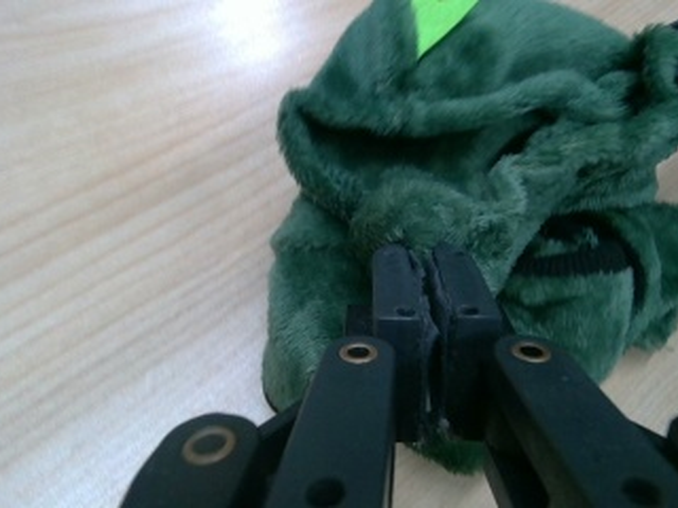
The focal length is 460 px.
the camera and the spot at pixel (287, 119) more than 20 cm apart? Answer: No
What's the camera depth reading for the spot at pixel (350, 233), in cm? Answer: 12.6 cm
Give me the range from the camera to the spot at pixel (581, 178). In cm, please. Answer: 12.0 cm
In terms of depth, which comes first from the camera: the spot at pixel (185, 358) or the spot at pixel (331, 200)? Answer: The spot at pixel (331, 200)
